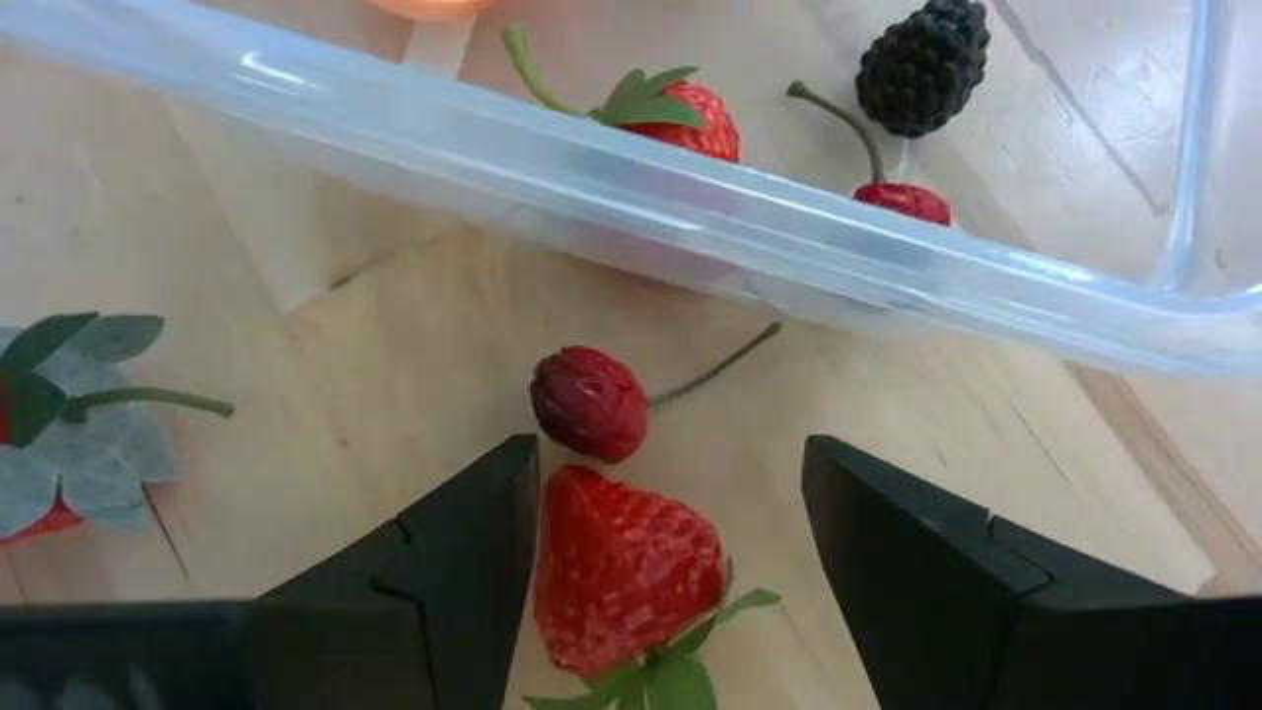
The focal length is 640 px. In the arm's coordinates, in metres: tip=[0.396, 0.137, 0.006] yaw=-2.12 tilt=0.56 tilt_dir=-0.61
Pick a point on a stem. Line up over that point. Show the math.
Stem: at (714, 371)
Spot straight below the gripper: (678, 468)
Error right in the image ≈ 0.007 m
Error up in the image ≈ 0.019 m
Image right, in the arm's axes = (cos(yaw), sin(yaw)) = (cos(-2.12), sin(-2.12)) = (-0.522, -0.853)
Image up, in the arm's axes = (-sin(yaw), cos(yaw)) = (0.853, -0.522)
Move = error right · image right + error up · image up = 0.007 · (-0.522, -0.853) + 0.019 · (0.853, -0.522) = (0.013, -0.016) m
Goal = tip + move = (0.396, 0.137) + (0.013, -0.016) = (0.409, 0.121) m
Distance to move = √(0.013² + (-0.016)²) = 0.021 m
Already lined up (within 0.02 m)? 0.021 ≥ 0.02, so no
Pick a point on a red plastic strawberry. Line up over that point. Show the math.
Red plastic strawberry: at (622, 568)
Spot straight below the gripper: (678, 468)
Error right in the image ≈ -0.012 m
Error up in the image ≈ -0.017 m
Image right, in the arm's axes = (cos(yaw), sin(yaw)) = (cos(-2.12), sin(-2.12)) = (-0.522, -0.853)
Image up, in the arm's axes = (-sin(yaw), cos(yaw)) = (0.853, -0.522)
Move = error right · image right + error up · image up = -0.012 · (-0.522, -0.853) + (-0.017) · (0.853, -0.522) = (-0.008, 0.019) m
Goal = tip + move = (0.396, 0.137) + (-0.008, 0.019) = (0.388, 0.156) m
Distance to move = √((-0.008)² + 0.019²) = 0.021 m
Already lined up (within 0.02 m)? 0.021 ≥ 0.02, so no
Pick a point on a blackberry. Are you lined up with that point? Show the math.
Blackberry: at (925, 66)
Spot straight below the gripper: (678, 468)
Error right in the image ≈ 0.047 m
Error up in the image ≈ 0.077 m
Image right, in the arm's axes = (cos(yaw), sin(yaw)) = (cos(-2.12), sin(-2.12)) = (-0.522, -0.853)
Image up, in the arm's axes = (-sin(yaw), cos(yaw)) = (0.853, -0.522)
Move = error right · image right + error up · image up = 0.047 · (-0.522, -0.853) + 0.077 · (0.853, -0.522) = (0.041, -0.080) m
Goal = tip + move = (0.396, 0.137) + (0.041, -0.080) = (0.437, 0.057) m
Distance to move = √(0.041² + (-0.080)²) = 0.090 m
Lined up (within 0.02 m)? 0.090 ≥ 0.02, so no
